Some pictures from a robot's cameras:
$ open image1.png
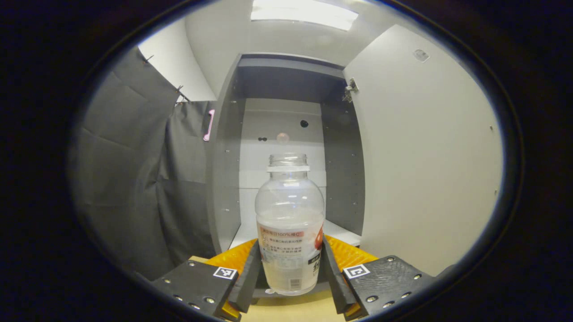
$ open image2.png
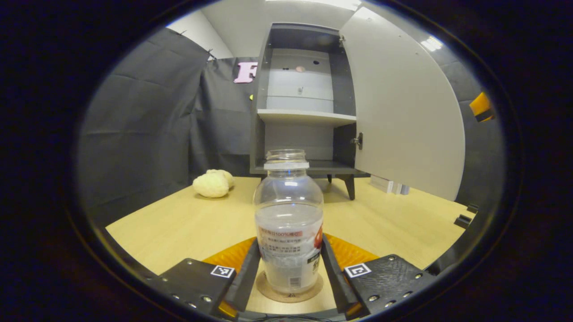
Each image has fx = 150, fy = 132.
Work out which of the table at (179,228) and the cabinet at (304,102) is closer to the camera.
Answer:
the table
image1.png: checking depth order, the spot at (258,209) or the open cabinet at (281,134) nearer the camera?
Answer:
the spot at (258,209)
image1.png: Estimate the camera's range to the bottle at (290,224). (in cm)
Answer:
9.5 cm
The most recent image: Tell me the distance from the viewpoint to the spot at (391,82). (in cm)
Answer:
23.0 cm
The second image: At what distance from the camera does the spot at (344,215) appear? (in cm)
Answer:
37.9 cm
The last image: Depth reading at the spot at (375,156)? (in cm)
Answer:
34.1 cm
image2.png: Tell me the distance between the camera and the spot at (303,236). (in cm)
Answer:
9.6 cm
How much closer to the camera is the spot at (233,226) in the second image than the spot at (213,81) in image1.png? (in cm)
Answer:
176.1 cm
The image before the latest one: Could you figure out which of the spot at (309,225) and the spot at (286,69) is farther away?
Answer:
the spot at (286,69)
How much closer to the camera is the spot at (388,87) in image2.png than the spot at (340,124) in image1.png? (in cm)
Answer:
21.6 cm
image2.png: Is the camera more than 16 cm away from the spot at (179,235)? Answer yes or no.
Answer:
yes
